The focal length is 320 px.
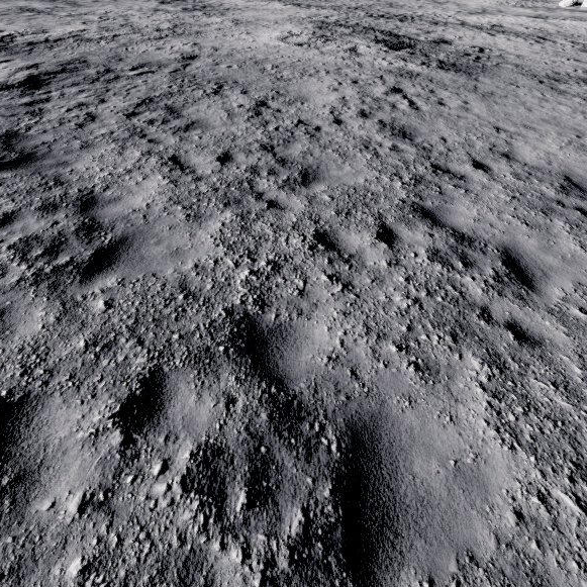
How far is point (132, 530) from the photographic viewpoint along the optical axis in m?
2.17

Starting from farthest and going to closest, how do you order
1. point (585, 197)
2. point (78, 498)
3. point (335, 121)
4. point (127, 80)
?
1. point (127, 80)
2. point (335, 121)
3. point (585, 197)
4. point (78, 498)

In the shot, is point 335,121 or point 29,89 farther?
point 29,89

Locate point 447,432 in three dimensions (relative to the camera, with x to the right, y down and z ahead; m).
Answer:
(1.36, 1.23, 2.86)

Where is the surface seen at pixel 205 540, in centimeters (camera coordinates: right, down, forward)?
(-58, 163, 217)

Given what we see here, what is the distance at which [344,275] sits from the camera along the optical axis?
4.38m

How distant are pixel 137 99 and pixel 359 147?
24.0ft

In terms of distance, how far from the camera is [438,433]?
112 inches

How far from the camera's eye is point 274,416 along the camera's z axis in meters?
2.85

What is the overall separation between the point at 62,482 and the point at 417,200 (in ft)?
20.7

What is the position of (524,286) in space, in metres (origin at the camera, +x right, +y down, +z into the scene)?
(3.17, -0.10, 4.41)

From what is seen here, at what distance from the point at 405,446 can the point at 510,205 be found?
547 centimetres

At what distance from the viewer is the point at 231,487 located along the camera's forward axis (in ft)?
7.91

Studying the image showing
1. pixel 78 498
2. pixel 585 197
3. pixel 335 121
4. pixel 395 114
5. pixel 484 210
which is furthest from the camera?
pixel 395 114

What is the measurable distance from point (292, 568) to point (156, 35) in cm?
2700

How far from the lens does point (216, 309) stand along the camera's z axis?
3785 millimetres

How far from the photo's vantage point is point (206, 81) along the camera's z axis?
12.2 metres

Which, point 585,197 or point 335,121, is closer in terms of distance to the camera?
point 585,197

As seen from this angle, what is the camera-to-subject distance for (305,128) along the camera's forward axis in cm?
878

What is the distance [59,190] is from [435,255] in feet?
21.0

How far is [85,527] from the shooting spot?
85.0 inches

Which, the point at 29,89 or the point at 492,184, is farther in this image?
the point at 29,89

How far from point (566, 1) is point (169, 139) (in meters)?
95.3
